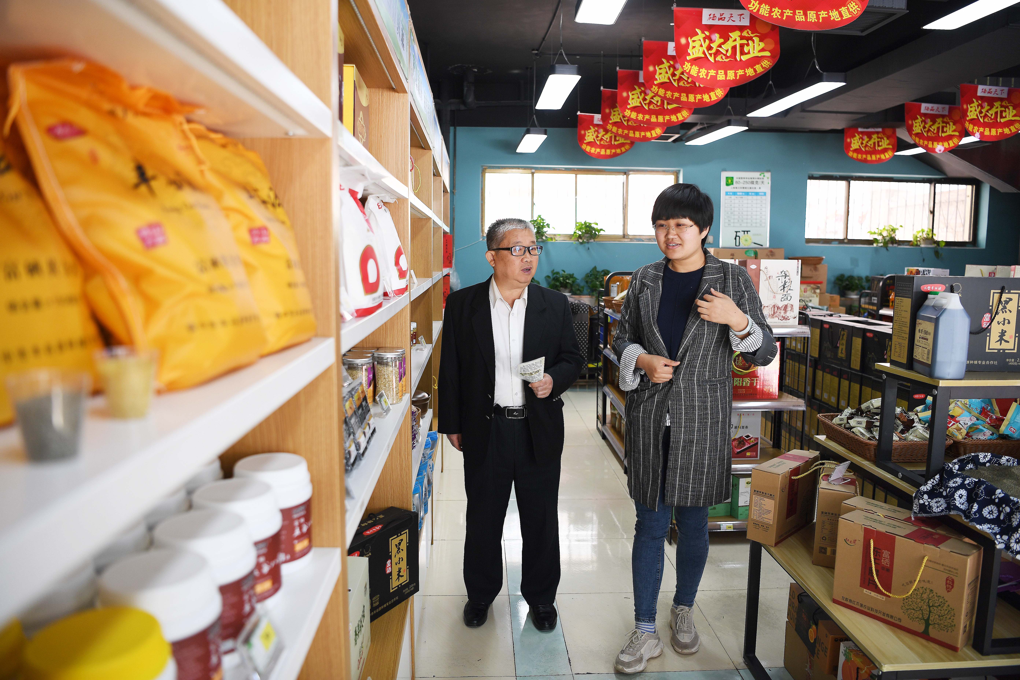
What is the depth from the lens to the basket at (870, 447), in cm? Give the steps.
Opposite edges: (819, 423), (927, 455)
True size across the line of sight ~ 41.8 cm
Apparent size = sqrt((927 - 819)**2 + (455 - 423)**2) = 113 px
Focal length ~ 680 px
Depth = focal length * true size / apparent size = 680 * 41.8 / 113 = 251.5 cm
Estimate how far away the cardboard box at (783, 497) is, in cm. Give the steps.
Opposite edges: (782, 453), (782, 540)
True size across the line of sight ~ 32.8 cm
Apparent size = 540 - 453 = 87 px
Depth = focal length * true size / apparent size = 680 * 32.8 / 87 = 256.4 cm
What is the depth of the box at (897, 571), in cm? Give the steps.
Opposite edges: (836, 556), (976, 601)
True size across the line of sight ~ 42.3 cm
Apparent size = sqrt((976 - 836)**2 + (601 - 556)**2) = 147 px
Depth = focal length * true size / apparent size = 680 * 42.3 / 147 = 195.7 cm
